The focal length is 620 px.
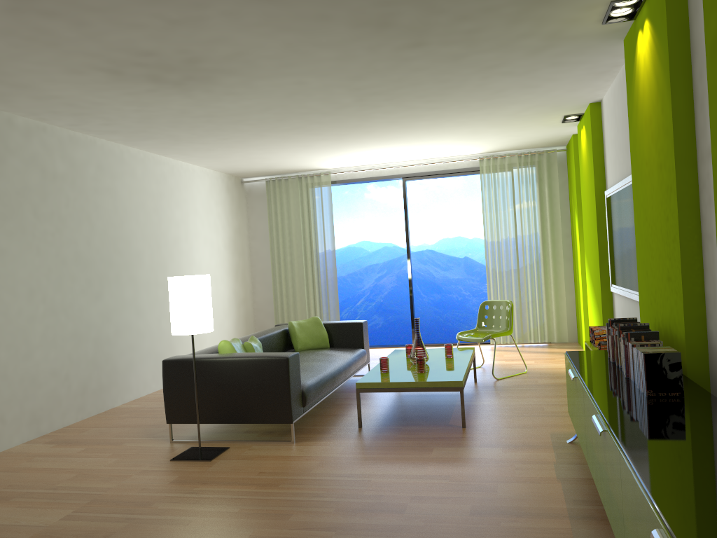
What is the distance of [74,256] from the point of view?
18.5ft

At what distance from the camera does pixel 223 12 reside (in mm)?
3320

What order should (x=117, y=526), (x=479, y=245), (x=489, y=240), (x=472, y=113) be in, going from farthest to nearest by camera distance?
(x=479, y=245)
(x=489, y=240)
(x=472, y=113)
(x=117, y=526)

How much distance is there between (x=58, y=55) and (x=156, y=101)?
1.15 m

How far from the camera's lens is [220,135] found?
6.30 metres

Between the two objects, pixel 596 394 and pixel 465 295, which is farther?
pixel 465 295

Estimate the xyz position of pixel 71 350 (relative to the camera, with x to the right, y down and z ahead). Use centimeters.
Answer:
(-255, 73, 553)

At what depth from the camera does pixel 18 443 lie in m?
4.87

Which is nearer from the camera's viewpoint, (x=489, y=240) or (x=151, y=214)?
(x=151, y=214)

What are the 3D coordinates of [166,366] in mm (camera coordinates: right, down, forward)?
(-1437, 730, 4642)

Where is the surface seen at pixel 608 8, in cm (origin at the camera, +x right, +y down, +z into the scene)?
(144, -151, 359)

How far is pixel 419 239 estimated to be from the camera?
15.0 m

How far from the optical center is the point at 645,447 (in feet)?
6.82

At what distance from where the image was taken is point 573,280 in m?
8.36

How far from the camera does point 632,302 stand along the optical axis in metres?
4.95

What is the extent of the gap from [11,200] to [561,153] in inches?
258

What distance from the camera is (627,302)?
5196mm

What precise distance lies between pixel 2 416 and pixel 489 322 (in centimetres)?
465

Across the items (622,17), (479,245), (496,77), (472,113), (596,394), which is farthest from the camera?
(479,245)

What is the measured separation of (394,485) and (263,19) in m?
2.69

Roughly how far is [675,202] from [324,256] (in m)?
6.29

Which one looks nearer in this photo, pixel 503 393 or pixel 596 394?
pixel 596 394

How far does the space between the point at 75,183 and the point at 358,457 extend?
3688 mm
